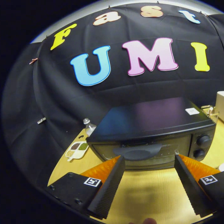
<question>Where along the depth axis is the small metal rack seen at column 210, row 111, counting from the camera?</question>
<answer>0.296 m</answer>
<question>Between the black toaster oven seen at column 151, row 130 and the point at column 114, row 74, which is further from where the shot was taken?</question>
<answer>the point at column 114, row 74</answer>
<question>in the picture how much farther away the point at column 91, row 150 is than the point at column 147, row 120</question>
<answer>0.258 m</answer>
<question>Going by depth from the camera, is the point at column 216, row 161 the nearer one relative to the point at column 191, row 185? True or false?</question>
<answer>false</answer>
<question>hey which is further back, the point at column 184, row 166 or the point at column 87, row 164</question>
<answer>the point at column 87, row 164</answer>
